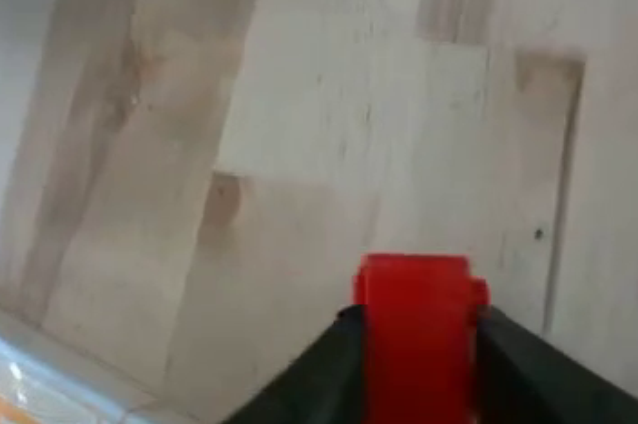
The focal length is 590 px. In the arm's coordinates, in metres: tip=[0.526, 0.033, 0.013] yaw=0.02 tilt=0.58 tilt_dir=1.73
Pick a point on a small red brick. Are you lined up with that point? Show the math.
Small red brick: at (419, 343)
Going straight down, the gripper lands at: (420, 332)
Offset right in the picture ≈ 0.000 m
Offset up in the picture ≈ -0.003 m
Picture right, in the arm's axes = (cos(yaw), sin(yaw)) = (cos(0.02), sin(0.02)) = (1.000, 0.020)
Picture up, in the arm's axes = (-sin(yaw), cos(yaw)) = (-0.020, 1.000)
Move = offset right × picture right + offset up × picture up = 0.000 × (1.000, 0.020) + (-0.003) × (-0.020, 1.000) = (0.000, -0.003) m
New position = tip + move = (0.526, 0.033) + (0.000, -0.003) = (0.526, 0.030) m
Distance to move = √(0.000² + (-0.003)²) = 0.003 m
Lined up (within 0.02 m)? 0.003 < 0.02, so yes
